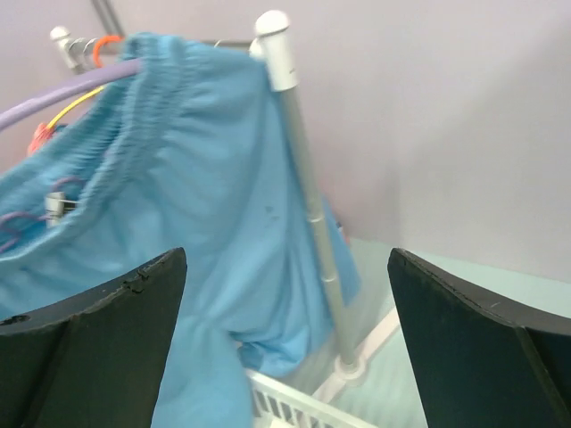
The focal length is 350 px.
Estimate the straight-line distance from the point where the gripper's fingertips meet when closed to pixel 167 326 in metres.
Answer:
0.054

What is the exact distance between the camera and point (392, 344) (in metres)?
0.648

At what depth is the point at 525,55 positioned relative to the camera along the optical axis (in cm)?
48.0

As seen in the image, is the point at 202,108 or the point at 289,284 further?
the point at 289,284

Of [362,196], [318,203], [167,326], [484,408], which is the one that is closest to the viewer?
[484,408]

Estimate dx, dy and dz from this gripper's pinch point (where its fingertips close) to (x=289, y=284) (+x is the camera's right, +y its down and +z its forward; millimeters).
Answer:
(1, 72, 304)

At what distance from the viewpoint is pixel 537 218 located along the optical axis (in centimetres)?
61.6

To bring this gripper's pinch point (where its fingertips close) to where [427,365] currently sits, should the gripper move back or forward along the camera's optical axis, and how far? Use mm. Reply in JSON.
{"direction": "back", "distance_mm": 40}

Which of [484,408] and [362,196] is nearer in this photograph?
[484,408]

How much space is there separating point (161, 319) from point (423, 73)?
57.1 centimetres

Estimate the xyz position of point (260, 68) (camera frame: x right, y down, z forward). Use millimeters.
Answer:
(-26, -136, 319)

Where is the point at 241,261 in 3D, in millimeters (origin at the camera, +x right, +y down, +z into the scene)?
(-56, 53, 406)

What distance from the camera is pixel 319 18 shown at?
57.8 centimetres

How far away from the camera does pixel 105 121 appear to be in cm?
29.0

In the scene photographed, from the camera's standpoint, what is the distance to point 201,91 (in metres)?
0.296

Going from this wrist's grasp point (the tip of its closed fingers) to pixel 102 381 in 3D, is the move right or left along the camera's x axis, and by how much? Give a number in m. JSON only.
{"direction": "left", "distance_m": 0.045}

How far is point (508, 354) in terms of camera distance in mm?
69

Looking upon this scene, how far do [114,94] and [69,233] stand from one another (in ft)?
0.406

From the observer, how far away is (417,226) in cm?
75.4

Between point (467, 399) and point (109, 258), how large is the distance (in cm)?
32.3

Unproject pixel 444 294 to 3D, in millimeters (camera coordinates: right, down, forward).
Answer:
(43, 22, 97)

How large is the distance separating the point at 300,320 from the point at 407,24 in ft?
1.526

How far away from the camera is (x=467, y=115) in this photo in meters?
0.564

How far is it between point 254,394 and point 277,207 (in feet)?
0.982

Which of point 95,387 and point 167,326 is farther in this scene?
point 167,326

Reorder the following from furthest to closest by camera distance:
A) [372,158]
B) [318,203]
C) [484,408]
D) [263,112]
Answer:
1. [372,158]
2. [318,203]
3. [263,112]
4. [484,408]

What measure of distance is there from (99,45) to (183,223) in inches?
13.81
